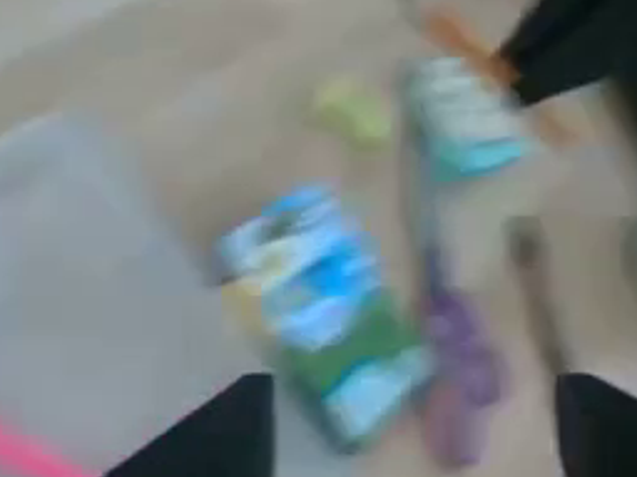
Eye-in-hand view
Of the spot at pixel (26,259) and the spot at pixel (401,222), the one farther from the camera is the spot at pixel (401,222).
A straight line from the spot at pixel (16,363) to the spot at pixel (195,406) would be 3 in long.
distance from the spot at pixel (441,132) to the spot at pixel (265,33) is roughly 5 in
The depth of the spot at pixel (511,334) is 20 in.
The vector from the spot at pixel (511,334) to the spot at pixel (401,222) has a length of 4 in.
